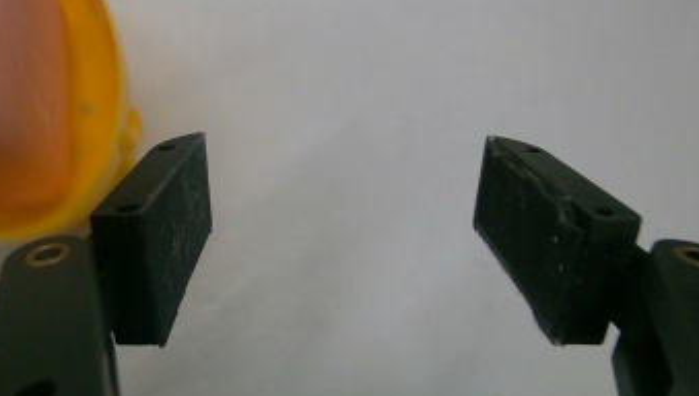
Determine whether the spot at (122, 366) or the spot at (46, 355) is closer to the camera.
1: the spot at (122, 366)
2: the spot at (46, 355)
2
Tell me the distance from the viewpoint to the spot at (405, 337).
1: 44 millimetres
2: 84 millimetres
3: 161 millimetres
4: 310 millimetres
3
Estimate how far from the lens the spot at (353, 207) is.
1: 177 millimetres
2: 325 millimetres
1
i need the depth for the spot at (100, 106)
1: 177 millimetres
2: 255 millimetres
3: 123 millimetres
3
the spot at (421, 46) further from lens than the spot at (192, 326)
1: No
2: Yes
2
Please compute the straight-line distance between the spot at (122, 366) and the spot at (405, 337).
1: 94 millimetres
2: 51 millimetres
1
